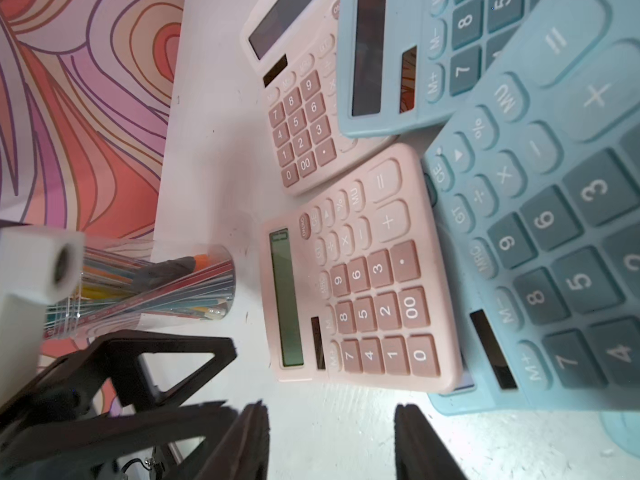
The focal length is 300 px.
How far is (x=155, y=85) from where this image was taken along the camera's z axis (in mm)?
554

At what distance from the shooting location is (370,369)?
6.77 inches

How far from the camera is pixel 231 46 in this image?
1.256ft

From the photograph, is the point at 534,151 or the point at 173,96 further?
the point at 173,96

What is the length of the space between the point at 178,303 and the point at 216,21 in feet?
1.130

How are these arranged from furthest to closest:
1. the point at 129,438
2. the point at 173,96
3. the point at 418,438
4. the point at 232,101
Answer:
1. the point at 173,96
2. the point at 232,101
3. the point at 129,438
4. the point at 418,438

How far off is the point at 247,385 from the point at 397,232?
248 millimetres

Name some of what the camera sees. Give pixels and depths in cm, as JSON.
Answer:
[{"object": "blue calculator", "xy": [622, 212], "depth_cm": 8.3}]

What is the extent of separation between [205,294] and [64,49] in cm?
42.1

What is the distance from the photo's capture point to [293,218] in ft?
0.764

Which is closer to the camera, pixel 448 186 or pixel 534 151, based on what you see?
pixel 534 151

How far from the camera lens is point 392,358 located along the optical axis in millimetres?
159

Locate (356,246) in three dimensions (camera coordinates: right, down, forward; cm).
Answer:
(2.2, 0.4, 18.2)

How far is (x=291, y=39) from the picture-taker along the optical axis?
25.4 centimetres

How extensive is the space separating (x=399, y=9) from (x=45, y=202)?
572 millimetres

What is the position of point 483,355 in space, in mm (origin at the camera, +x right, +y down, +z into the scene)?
(76, 50, 136)

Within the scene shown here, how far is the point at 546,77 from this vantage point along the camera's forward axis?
0.319 feet

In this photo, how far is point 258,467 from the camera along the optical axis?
0.085 meters
